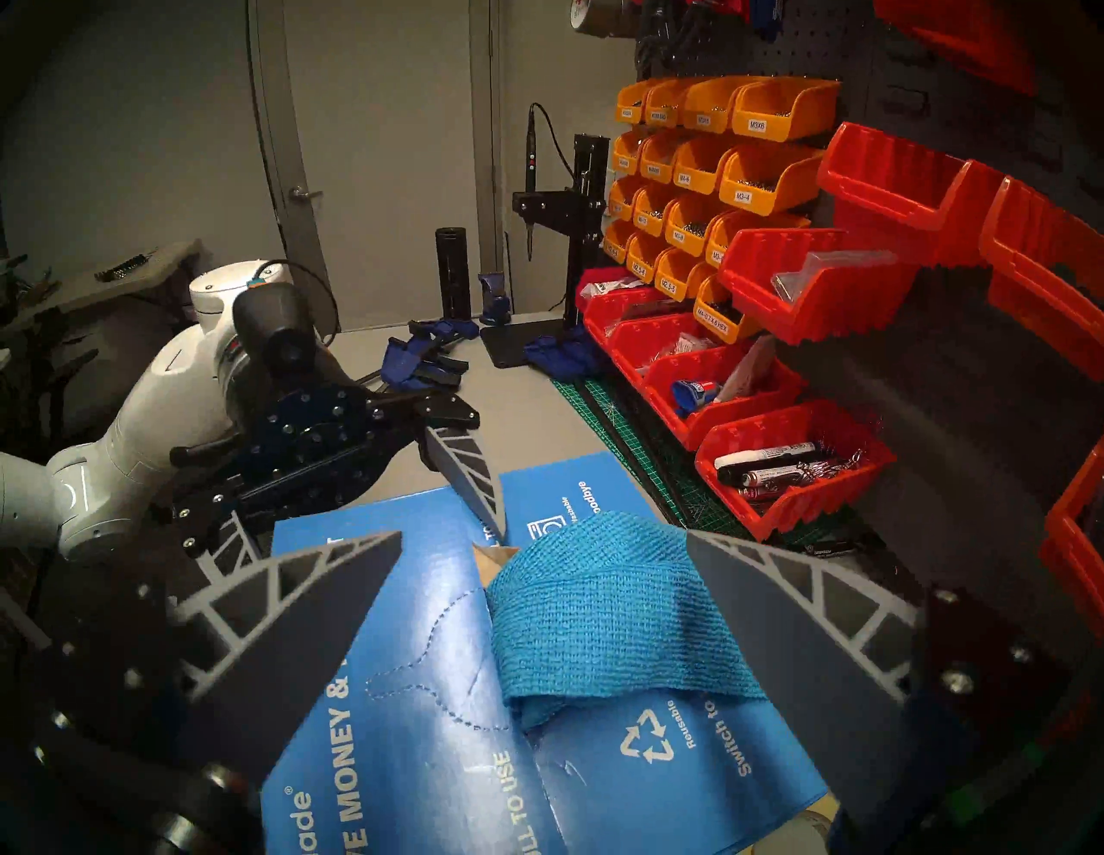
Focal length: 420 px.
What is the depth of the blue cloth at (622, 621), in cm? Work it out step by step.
Actual size ≈ 5.8 cm
Edges: (608, 512), (631, 691)
Apparent size = √((631 − 608)² + (691 − 512)²) = 180 px
Depth = focal length × actual size ÷ apparent size = 420 × 5.8 ÷ 180 = 13.5 cm
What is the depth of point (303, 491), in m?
0.21
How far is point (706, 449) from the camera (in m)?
0.41
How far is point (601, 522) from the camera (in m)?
0.15
